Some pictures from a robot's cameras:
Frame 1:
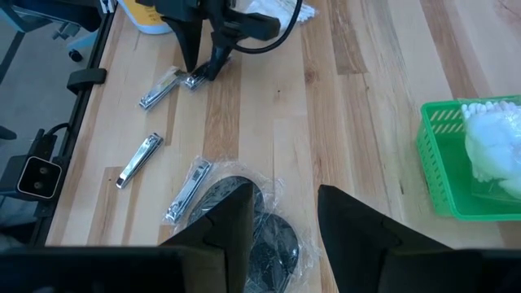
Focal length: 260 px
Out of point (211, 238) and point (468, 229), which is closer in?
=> point (211, 238)
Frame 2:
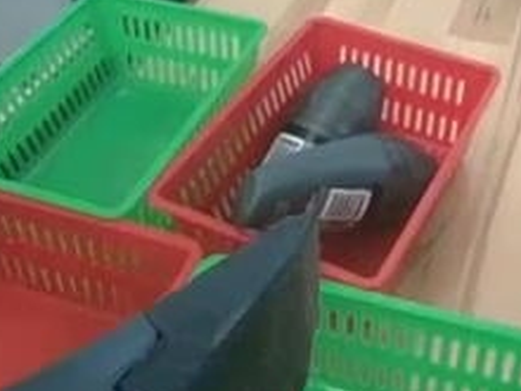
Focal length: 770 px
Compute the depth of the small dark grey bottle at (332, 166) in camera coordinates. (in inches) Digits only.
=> 13.1
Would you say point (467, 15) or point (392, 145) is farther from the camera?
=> point (467, 15)
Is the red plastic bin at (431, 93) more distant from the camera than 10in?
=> yes
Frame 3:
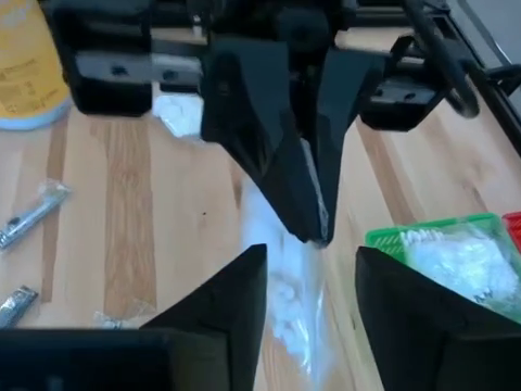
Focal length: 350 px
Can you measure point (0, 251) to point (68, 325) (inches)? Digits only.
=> 4.0
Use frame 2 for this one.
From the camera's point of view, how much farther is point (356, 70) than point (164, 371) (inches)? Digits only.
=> 13.5
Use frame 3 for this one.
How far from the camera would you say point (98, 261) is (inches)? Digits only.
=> 13.6
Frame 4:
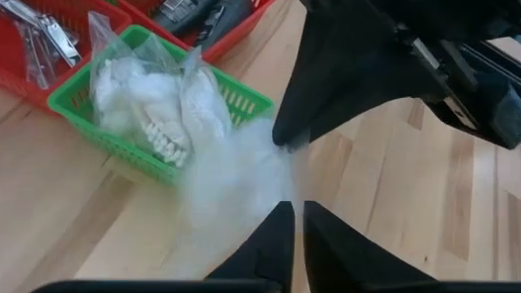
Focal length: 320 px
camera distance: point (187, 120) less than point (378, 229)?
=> yes
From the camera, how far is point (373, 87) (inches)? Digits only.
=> 5.7
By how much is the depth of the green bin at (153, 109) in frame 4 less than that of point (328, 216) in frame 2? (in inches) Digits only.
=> 3.8
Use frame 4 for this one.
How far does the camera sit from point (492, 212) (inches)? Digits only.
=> 15.9
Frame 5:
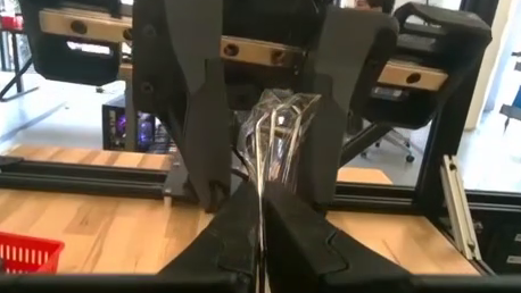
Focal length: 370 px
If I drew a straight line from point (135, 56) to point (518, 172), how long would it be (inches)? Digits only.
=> 145.3
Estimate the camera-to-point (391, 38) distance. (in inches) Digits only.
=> 5.5
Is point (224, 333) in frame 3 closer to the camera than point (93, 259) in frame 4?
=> yes
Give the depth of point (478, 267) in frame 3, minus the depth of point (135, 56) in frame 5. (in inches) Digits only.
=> 6.2
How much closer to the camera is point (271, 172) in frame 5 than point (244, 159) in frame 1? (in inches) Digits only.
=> 8.4
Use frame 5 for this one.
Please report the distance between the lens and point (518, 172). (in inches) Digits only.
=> 123.7
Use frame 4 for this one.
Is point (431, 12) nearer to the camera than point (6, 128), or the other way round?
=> point (431, 12)
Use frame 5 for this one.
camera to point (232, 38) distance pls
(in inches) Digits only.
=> 5.9
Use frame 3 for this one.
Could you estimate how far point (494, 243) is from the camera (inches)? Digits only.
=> 11.3
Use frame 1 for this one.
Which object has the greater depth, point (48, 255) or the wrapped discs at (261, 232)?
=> wrapped discs at (261, 232)
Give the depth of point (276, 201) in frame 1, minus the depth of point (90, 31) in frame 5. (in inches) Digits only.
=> 6.3
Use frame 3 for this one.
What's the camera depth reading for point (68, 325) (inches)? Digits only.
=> 12.4
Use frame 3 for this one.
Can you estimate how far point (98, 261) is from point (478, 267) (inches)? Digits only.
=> 13.6
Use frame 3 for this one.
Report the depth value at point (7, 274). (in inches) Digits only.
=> 13.0
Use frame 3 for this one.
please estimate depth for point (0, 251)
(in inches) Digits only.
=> 13.4
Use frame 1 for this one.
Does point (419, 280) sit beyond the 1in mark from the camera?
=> yes
